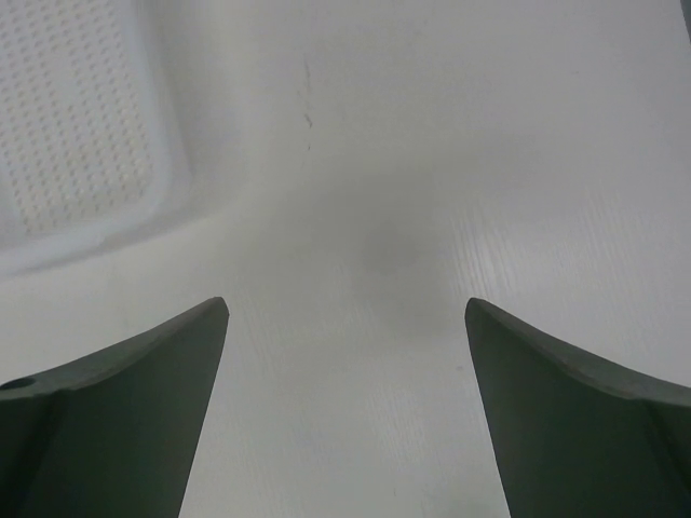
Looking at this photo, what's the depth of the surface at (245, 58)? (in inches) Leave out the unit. 14.5
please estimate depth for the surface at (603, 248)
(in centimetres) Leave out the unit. 32.6
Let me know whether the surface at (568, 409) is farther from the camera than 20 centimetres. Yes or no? No.
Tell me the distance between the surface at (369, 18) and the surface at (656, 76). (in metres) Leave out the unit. 0.228
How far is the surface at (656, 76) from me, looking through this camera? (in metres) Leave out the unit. 0.318
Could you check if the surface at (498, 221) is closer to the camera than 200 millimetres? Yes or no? No.
